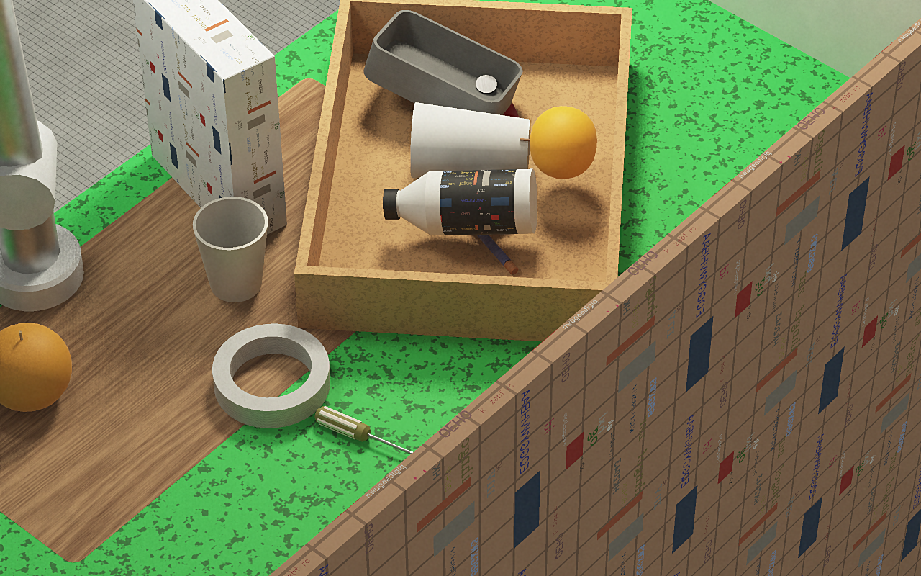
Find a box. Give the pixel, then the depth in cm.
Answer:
(211, 104), 251.8 cm

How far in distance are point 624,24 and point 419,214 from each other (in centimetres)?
33.2

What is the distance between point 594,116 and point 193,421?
0.559m

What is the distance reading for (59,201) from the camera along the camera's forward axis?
3.882m

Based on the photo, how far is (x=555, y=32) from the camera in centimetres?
277.8

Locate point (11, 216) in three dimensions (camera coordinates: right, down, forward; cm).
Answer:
(-41.5, -6.6, 248.7)

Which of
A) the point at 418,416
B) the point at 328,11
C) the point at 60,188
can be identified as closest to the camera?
the point at 418,416

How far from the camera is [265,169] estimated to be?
258.1cm

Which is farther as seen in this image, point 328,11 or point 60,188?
point 328,11

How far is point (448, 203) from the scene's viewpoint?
2563 millimetres

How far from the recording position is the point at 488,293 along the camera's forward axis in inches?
98.50

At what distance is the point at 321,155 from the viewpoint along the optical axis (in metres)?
2.612

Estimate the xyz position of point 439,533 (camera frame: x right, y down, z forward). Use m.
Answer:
(-0.016, 0.186, 2.042)

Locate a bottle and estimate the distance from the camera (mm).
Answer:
[468, 202], 2560 mm

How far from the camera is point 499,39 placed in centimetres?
279.1

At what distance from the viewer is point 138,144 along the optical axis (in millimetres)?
3963

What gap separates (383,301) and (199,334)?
0.592ft

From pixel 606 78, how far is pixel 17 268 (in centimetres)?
65.1

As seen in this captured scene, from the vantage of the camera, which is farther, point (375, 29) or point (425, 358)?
point (375, 29)
